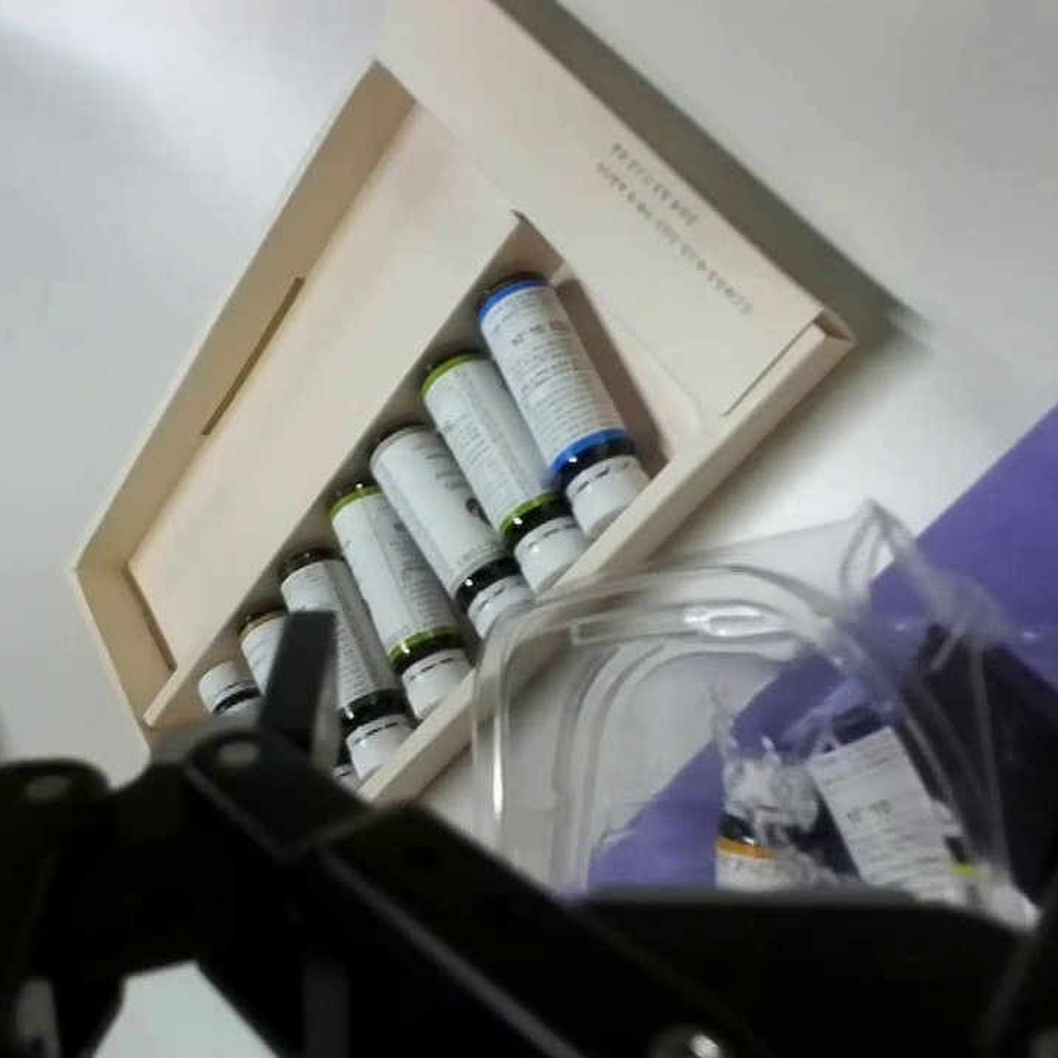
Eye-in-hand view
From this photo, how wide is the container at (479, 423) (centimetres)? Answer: 2.1 cm
